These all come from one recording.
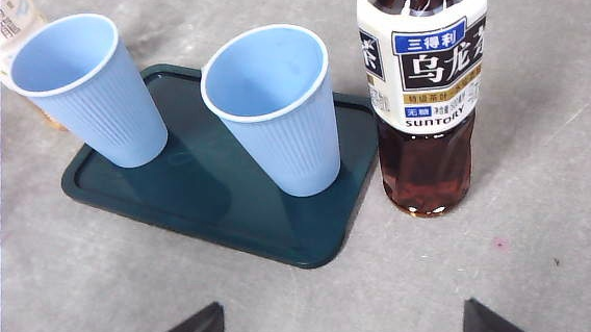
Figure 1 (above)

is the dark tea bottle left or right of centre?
right
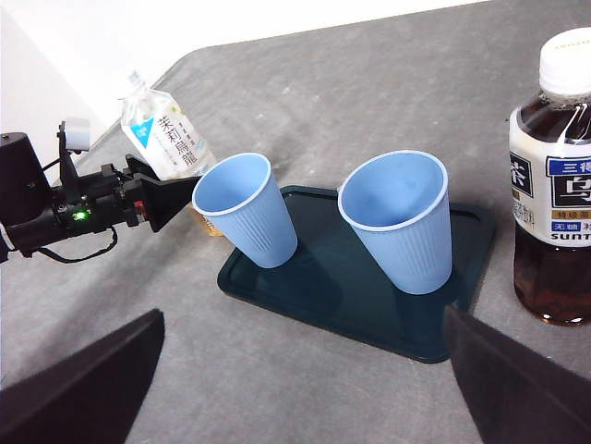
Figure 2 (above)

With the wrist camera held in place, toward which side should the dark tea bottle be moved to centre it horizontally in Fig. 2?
left
